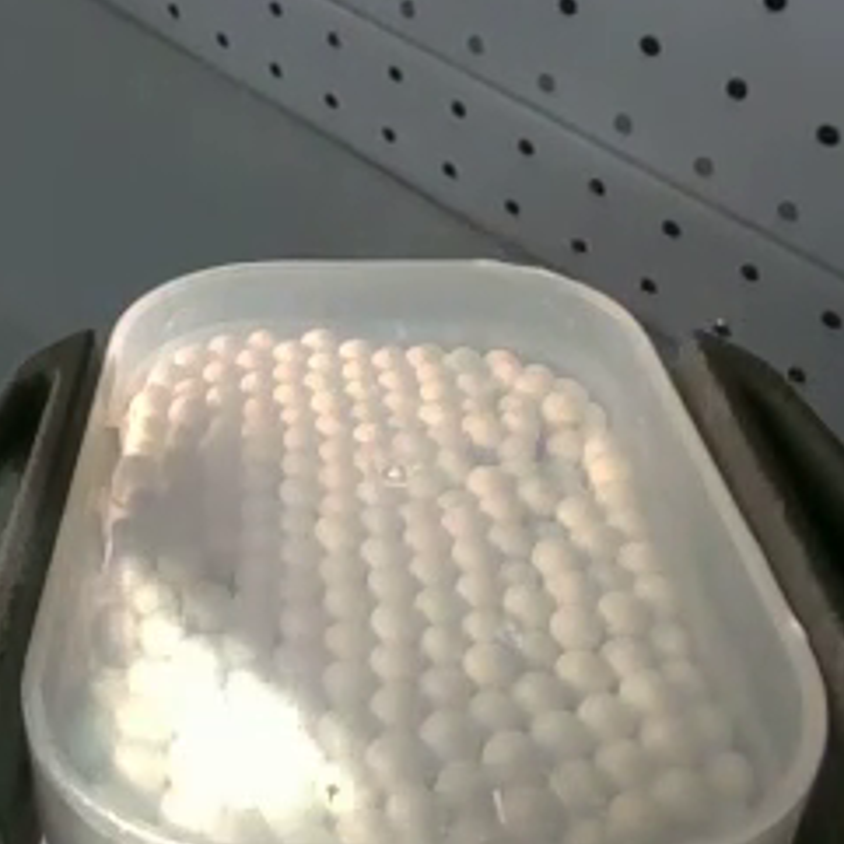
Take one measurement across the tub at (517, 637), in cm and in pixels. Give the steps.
Physical size ≈ 6.5 cm
Opposite edges: (33, 637), (807, 637)
Apparent size = 807 - 33 = 774 px
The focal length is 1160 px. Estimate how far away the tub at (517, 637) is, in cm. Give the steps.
Depth = focal length × physical size / apparent size = 1160 × 6.5 / 774 = 9.7 cm
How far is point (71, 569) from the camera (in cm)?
10.6
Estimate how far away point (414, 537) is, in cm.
11.4
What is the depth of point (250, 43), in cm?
40.9
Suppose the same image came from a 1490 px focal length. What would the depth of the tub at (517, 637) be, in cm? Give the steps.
Depth = focal length × physical size / apparent size = 1490 × 6.5 / 774 = 12.5 cm
